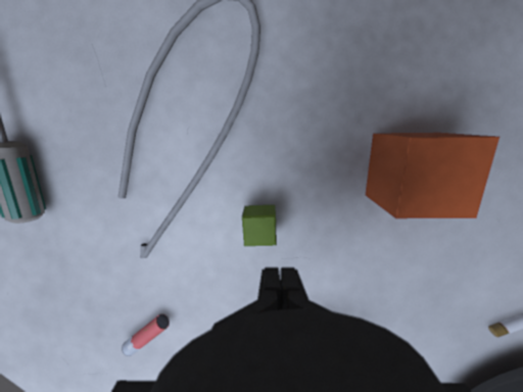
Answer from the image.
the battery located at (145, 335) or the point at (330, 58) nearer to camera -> the point at (330, 58)
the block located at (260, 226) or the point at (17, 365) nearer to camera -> the block located at (260, 226)
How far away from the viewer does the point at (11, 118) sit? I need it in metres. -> ~0.168 metres
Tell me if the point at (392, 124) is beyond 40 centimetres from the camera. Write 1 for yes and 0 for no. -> 0
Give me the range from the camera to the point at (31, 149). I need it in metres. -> ~0.175 metres
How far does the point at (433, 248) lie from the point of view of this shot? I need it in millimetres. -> ~192 millimetres
